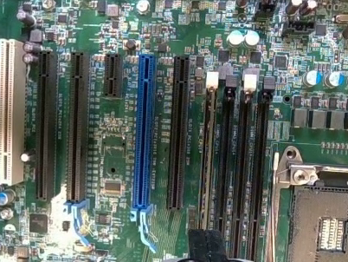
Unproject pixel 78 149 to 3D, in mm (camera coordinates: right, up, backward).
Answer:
(-57, -11, -203)

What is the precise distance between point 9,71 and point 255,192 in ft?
0.53

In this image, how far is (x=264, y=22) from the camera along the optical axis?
201mm

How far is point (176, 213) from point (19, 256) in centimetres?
10.6

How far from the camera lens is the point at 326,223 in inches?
7.88

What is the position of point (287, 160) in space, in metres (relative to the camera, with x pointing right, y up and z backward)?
(0.067, -0.018, -0.200)

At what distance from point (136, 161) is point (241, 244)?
8.1 centimetres

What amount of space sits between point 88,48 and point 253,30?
0.325 ft

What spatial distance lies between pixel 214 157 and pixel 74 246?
0.10m

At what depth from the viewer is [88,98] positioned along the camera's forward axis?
209 mm

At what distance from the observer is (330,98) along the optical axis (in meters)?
0.20

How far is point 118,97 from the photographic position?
0.20m

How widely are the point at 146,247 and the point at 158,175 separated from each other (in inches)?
1.82

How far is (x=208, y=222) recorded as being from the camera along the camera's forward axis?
205 millimetres

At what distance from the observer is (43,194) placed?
204 mm

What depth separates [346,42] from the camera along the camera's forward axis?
0.648ft

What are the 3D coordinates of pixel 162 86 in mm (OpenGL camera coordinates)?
(-7, 27, -206)

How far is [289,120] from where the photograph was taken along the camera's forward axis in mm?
201
